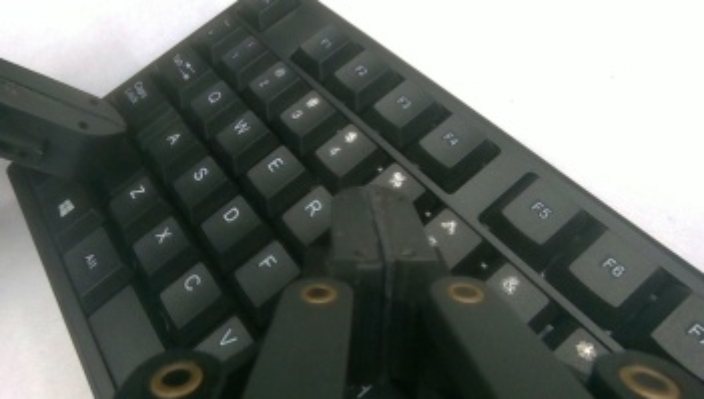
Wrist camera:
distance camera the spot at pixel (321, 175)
~12.5 centimetres
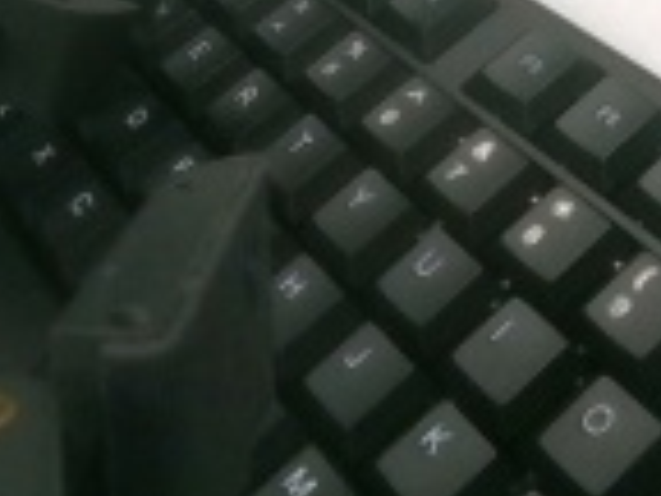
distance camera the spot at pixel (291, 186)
~18.1 centimetres
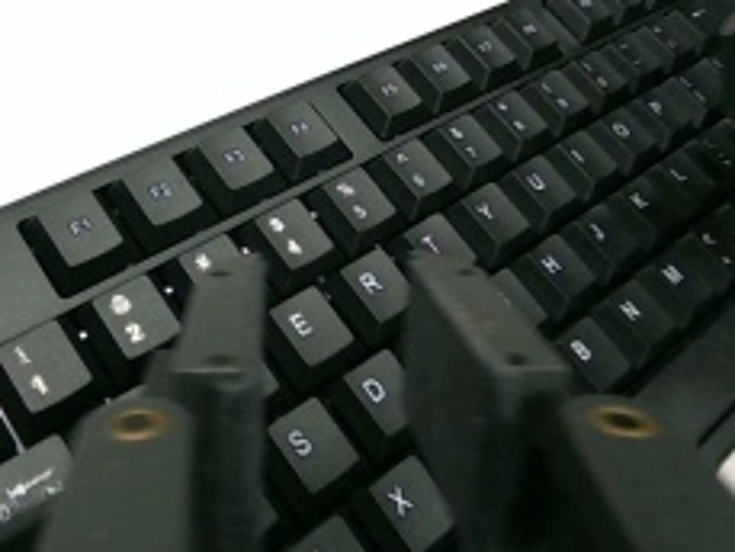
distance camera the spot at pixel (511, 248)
~16.9 centimetres
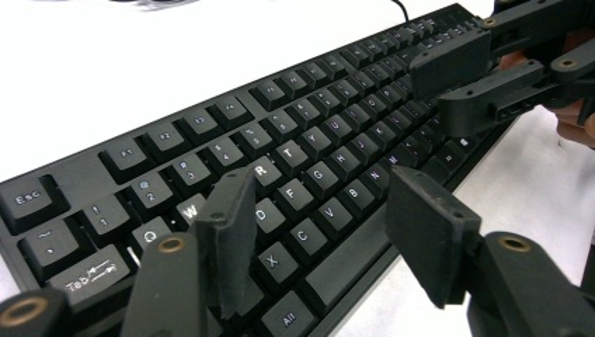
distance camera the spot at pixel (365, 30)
~29.3 centimetres
